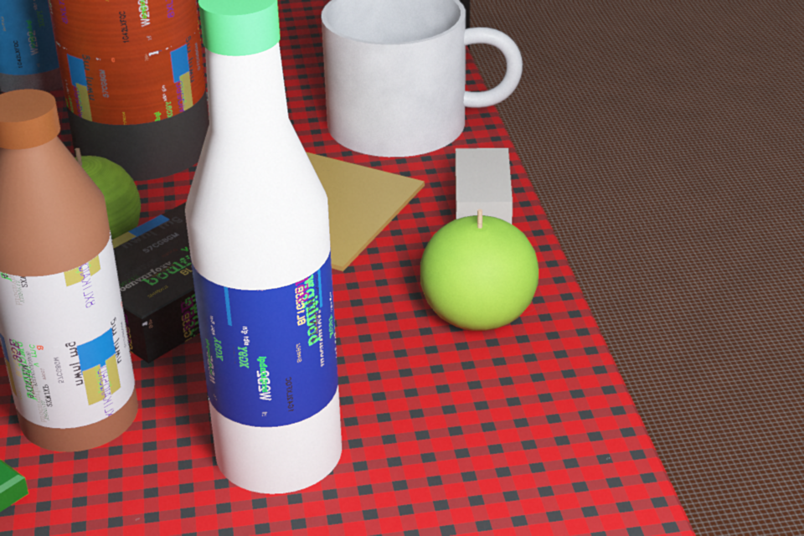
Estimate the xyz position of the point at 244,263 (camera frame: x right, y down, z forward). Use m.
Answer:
(-0.064, -0.002, 0.581)

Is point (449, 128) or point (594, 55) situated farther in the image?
point (594, 55)

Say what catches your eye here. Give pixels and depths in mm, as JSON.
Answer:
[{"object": "block", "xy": [483, 182], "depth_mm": 813}]

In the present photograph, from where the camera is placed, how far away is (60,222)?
2.018 feet

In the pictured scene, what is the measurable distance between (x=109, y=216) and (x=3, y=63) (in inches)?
9.66

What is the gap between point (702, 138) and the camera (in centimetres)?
264.6

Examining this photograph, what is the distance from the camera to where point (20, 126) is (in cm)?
59.6

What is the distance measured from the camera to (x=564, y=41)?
2998 mm

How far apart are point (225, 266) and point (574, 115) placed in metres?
2.200

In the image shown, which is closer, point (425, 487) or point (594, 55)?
point (425, 487)

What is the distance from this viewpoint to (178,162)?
2.924ft

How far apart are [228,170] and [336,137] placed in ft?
1.172

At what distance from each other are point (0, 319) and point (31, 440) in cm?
7.1

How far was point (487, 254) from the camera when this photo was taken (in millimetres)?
718

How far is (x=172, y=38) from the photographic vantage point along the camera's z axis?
0.848m

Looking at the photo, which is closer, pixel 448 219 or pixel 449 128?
pixel 448 219

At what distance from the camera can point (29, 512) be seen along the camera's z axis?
0.647m

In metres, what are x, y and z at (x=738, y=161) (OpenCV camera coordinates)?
(0.609, -0.193, 2.575)
